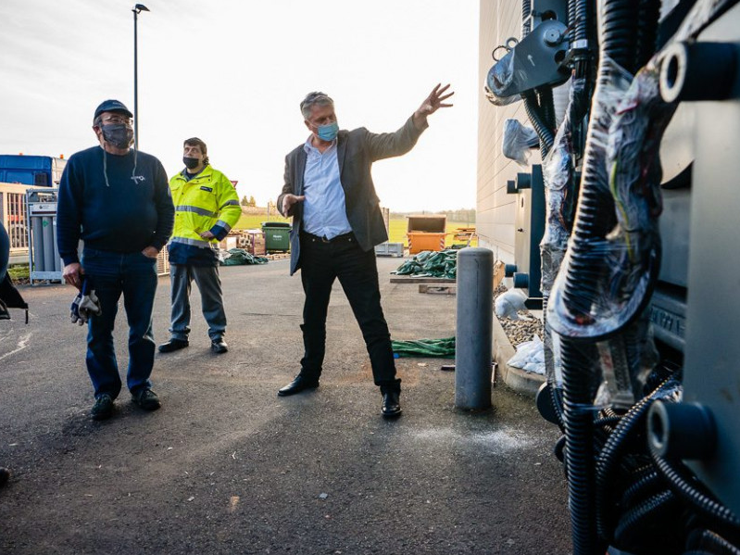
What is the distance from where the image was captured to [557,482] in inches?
105

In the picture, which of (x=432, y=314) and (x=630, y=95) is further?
(x=432, y=314)

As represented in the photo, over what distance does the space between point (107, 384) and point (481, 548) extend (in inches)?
105

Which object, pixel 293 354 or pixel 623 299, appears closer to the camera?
pixel 623 299

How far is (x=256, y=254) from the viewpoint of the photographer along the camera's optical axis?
66.6ft

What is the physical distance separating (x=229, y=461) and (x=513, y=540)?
59.6 inches

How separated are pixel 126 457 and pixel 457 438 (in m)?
1.82

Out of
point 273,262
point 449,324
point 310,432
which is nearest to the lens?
point 310,432

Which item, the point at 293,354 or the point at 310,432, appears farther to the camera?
the point at 293,354

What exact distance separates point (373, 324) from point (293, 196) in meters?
1.04

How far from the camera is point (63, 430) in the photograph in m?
3.43

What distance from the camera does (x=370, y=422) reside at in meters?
3.48

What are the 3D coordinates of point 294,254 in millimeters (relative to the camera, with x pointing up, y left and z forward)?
(165, 532, 3916)

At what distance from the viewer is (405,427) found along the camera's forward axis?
3.40 metres

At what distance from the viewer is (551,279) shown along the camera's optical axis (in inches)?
62.6

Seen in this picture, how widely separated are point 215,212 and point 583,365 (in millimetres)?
5036

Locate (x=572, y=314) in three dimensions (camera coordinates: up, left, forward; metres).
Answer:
(-0.07, -0.39, 1.05)

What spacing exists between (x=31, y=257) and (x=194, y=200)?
7.12 metres

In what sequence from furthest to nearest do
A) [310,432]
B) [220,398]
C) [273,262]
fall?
1. [273,262]
2. [220,398]
3. [310,432]

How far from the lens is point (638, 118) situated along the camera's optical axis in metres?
0.92

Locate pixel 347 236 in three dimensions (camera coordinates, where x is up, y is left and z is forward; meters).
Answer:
(0.27, 0.15, 3.72)

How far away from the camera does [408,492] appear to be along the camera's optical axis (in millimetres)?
2595

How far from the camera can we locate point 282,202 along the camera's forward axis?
3.85 meters
